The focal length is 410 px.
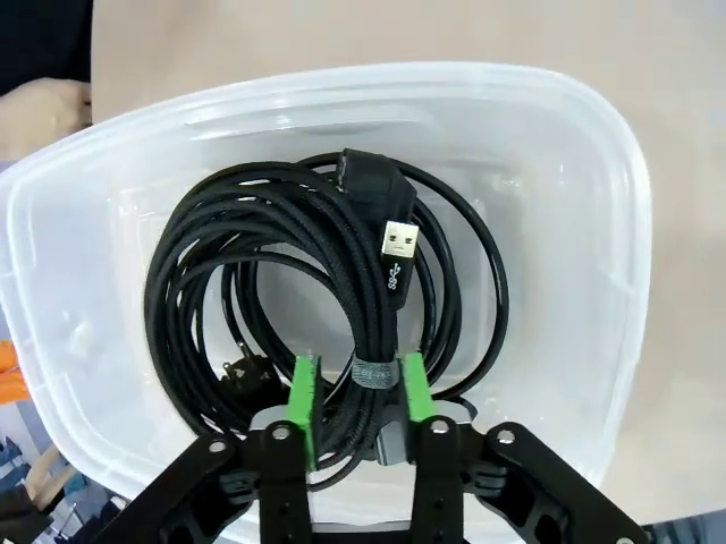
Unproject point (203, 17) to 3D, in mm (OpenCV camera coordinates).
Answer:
(-108, -179, 226)

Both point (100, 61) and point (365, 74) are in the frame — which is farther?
point (100, 61)

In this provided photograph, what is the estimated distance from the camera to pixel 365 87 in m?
0.112

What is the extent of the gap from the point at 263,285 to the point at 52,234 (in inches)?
6.04

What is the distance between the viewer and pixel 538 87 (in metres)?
0.099

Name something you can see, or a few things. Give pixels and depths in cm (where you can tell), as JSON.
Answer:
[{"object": "clear plastic box", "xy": [567, 113]}, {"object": "silver USB plug", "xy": [397, 240], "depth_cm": 17.5}]

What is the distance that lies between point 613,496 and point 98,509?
327.8cm

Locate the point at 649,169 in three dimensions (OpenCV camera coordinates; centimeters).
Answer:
(16.4, -6.3, 18.9)

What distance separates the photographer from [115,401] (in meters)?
0.270

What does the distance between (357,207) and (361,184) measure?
1.0 cm

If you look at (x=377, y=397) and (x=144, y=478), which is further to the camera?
(x=144, y=478)

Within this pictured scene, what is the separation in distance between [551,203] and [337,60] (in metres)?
0.147

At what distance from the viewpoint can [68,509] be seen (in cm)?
234.9

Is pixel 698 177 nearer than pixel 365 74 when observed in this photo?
No

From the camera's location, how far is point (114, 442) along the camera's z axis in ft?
0.786

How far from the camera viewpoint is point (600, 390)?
12.3cm

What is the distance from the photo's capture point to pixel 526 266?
0.223 meters

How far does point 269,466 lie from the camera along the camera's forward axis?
0.092 m
